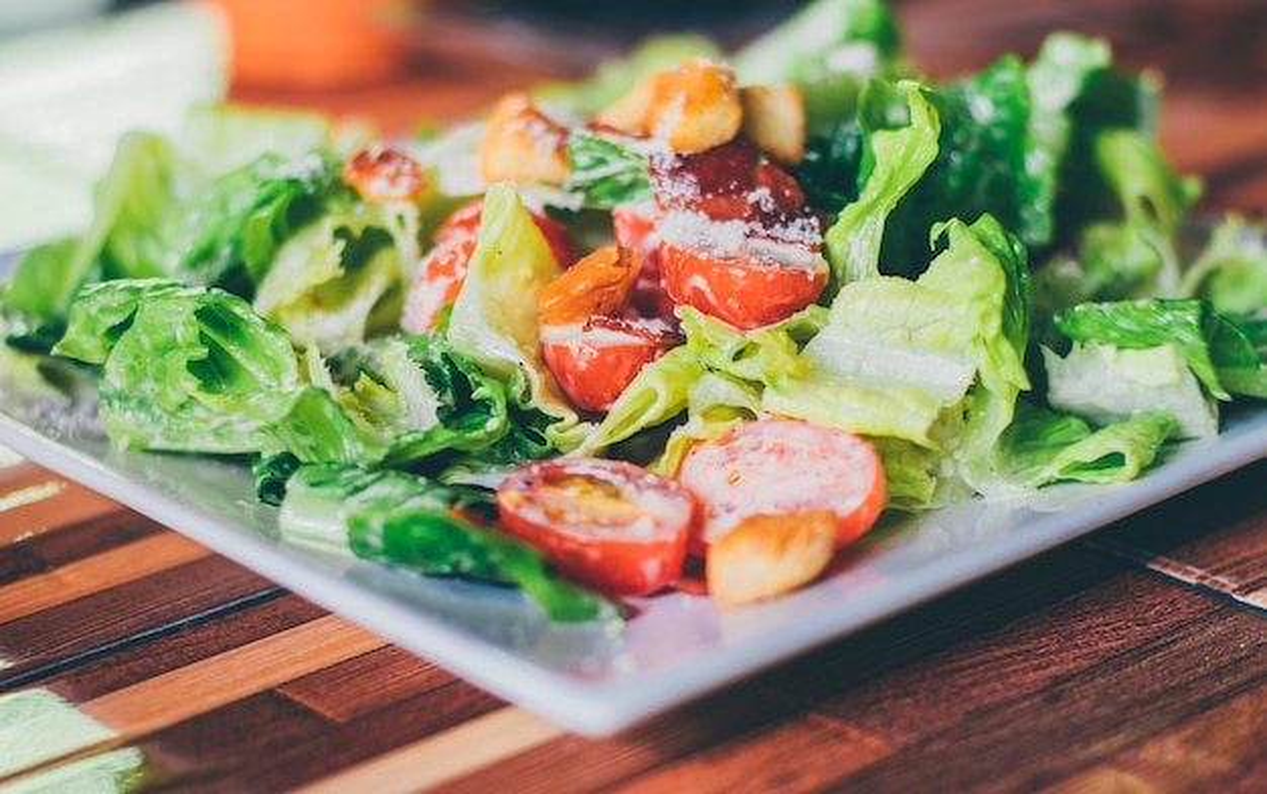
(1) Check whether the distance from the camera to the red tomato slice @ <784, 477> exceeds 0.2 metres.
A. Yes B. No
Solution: A
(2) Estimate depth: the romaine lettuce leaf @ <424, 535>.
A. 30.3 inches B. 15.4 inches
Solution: B
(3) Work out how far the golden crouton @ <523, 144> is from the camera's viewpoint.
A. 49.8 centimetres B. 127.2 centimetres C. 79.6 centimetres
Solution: A
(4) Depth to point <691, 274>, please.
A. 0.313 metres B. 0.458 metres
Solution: B
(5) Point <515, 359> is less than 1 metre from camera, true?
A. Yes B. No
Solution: A
